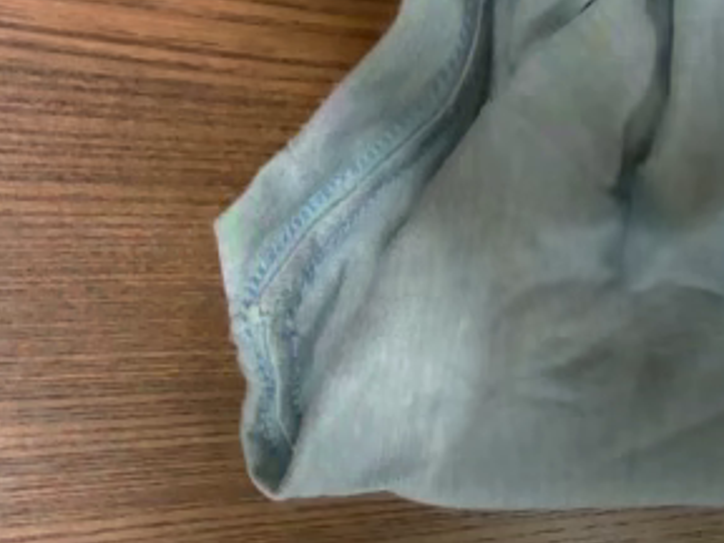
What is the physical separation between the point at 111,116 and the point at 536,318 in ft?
0.274

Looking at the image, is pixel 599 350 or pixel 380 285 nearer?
pixel 380 285

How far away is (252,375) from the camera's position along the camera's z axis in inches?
6.16

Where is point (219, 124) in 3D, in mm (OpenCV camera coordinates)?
(-24, -26, 149)

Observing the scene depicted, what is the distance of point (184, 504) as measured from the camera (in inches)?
6.61

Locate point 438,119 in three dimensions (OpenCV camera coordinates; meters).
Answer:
(0.014, -0.027, 0.148)

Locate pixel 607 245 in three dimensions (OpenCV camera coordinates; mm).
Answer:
(48, -5, 154)

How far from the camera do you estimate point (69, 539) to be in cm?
16.4

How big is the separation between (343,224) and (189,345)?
37mm

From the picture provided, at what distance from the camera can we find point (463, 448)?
0.153 metres

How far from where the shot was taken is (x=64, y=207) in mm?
147

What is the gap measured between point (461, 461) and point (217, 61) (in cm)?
8.5

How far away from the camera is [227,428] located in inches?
6.51

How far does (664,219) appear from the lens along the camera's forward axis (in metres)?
0.155

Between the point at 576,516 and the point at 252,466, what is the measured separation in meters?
0.084

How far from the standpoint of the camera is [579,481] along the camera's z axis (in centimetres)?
16.0

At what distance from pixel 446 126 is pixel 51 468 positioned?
98 mm

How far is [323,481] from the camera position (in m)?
0.152

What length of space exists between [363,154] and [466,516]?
0.089 metres
